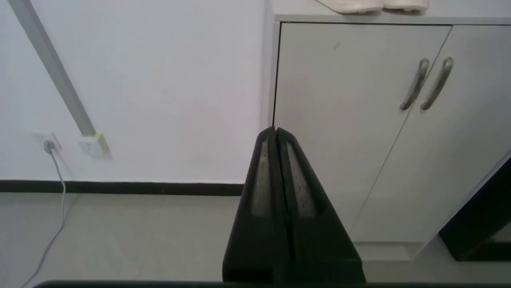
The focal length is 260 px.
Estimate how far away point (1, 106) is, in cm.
77.9
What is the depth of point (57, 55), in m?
0.687
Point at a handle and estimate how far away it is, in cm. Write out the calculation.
Pixel: (448, 61)
Edge pixels: (425, 110), (451, 58)
Size in the image = √((451 − 425)² + (110 − 58)²) = 58 px
Real size ≈ 9.3 cm
Depth = focal length × real size ÷ size in the image = 260 × 9.3 ÷ 58 = 41.7 cm
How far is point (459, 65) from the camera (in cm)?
42.3
